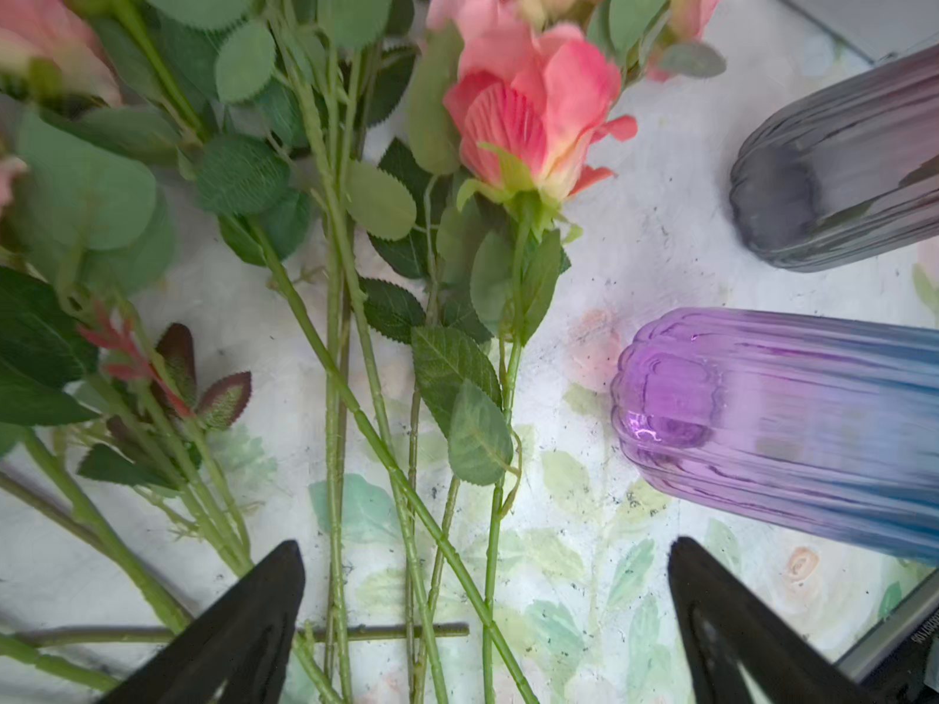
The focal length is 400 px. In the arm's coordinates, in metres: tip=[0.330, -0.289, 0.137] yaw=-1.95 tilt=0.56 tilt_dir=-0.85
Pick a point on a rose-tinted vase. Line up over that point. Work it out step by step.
Rose-tinted vase: at (928, 145)
Spot straight below the gripper: (430, 445)
Gap right in the image ≈ 0.227 m
Gap up in the image ≈ 0.140 m
Image right, in the arm's axes = (cos(yaw), sin(yaw)) = (cos(-1.95), sin(-1.95)) = (-0.370, -0.929)
Image up, in the arm's axes = (-sin(yaw), cos(yaw)) = (0.929, -0.370)
Move = gap right · image right + gap up · image up = 0.227 · (-0.370, -0.929) + 0.140 · (0.929, -0.370) = (0.046, -0.263) m
Goal = tip + move = (0.330, -0.289) + (0.046, -0.263) = (0.376, -0.552) m
Length of the move = √(0.046² + (-0.263)²) = 0.267 m
Lined up before moving (within 0.02 m)? 0.267 ≥ 0.02, so no
